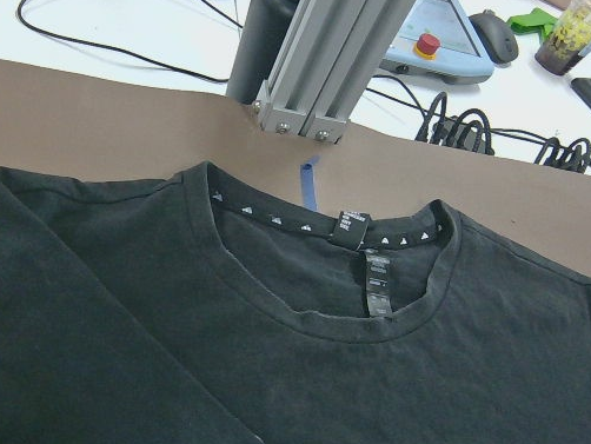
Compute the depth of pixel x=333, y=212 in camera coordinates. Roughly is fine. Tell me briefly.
It's roughly 39 cm from the lens.
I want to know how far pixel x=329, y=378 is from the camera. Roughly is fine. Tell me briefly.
Depth: 30 cm.
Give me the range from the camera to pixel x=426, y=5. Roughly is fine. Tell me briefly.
I'd say 86 cm.
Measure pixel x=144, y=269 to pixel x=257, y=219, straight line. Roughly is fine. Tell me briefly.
Somewhere around 9 cm.
